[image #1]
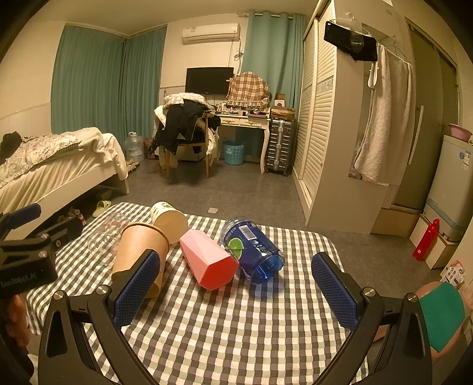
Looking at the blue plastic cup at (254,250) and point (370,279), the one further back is point (370,279).
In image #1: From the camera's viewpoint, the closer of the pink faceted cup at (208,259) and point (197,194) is the pink faceted cup at (208,259).
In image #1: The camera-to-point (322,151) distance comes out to one hundred twenty-four centimetres.
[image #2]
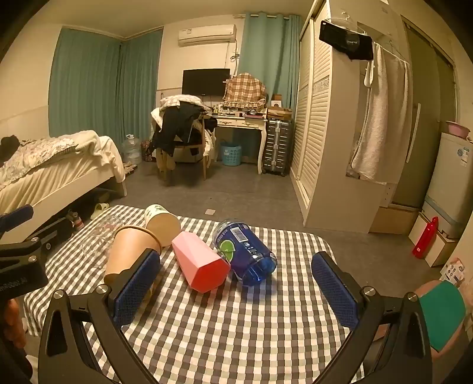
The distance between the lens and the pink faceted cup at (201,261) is twenty-three centimetres.
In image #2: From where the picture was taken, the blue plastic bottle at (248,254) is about twenty-five centimetres away.
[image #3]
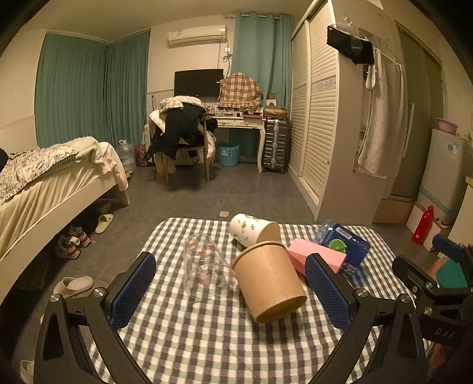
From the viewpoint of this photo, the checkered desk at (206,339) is eighteen centimetres away.
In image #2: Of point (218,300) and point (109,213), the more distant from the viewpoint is point (109,213).
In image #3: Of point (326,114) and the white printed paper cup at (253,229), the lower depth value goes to the white printed paper cup at (253,229).
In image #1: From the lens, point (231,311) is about twenty-two centimetres away.
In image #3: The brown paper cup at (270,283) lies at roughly nineteen centimetres from the camera.
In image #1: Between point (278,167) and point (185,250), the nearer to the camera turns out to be point (185,250).
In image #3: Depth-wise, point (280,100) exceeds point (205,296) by one hundred ninety-four centimetres.
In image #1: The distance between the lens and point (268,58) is one hundred ninety-four centimetres.
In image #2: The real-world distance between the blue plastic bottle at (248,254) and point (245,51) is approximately two hundred seventy-five centimetres.
